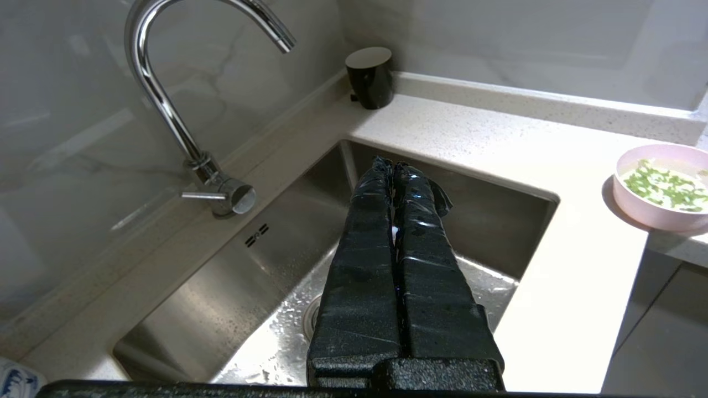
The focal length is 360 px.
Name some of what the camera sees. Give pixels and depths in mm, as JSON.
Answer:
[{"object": "sink", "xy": [237, 276], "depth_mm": 596}]

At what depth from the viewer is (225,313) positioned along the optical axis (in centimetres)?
60.0

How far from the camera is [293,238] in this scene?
67.4cm

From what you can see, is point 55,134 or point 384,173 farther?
point 55,134

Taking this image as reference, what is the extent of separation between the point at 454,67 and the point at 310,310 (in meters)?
0.52

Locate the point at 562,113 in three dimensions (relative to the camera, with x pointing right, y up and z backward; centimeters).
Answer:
(33.9, 14.9, -57.7)

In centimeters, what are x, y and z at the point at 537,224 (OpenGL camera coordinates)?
(27.7, -2.8, -53.7)

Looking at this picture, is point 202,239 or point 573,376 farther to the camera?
point 202,239

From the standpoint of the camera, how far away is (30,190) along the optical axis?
0.44m

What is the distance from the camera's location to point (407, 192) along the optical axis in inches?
4.50

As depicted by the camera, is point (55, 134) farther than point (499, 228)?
No

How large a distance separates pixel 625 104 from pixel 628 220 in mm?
202

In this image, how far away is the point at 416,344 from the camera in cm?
6.9

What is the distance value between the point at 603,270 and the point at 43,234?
27.05 inches

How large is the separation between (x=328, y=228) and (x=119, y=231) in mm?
366

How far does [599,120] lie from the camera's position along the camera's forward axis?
1.805 feet

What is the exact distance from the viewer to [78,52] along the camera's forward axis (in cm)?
43.6

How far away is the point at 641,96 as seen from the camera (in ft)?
1.67
